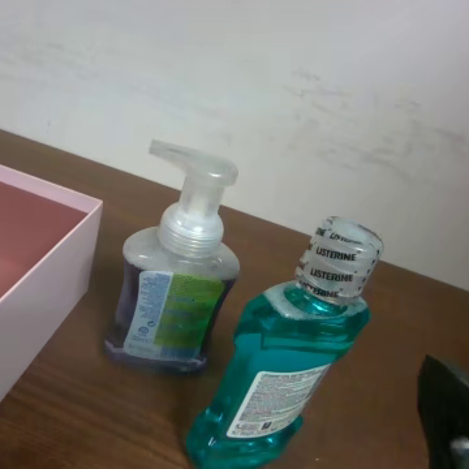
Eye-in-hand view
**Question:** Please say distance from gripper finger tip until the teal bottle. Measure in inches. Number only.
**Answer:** 4.6

